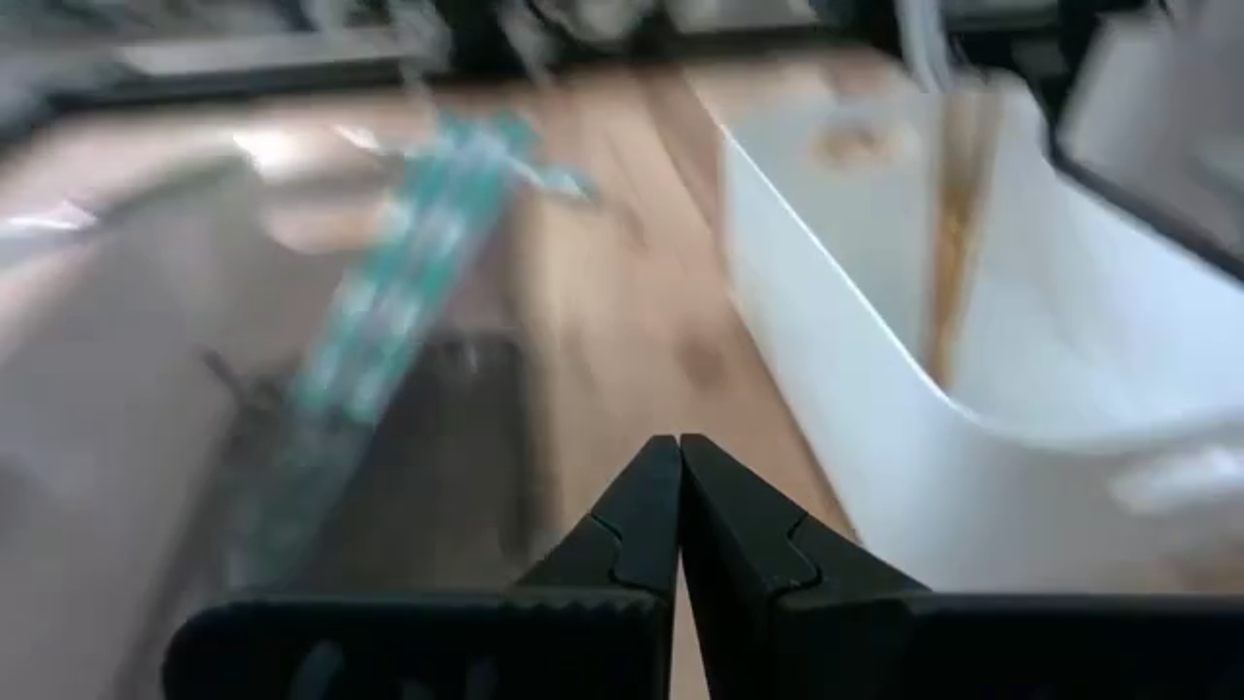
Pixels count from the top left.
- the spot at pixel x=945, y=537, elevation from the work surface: 3.2 cm
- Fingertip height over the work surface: 9.4 cm
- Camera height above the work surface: 18.1 cm
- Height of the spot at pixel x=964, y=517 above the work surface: 4.1 cm
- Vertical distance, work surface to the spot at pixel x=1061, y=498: 5.3 cm
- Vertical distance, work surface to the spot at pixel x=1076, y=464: 6.7 cm
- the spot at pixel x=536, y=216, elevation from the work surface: 0.0 cm
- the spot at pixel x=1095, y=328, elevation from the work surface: 2.0 cm
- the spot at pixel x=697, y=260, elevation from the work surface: 0.0 cm
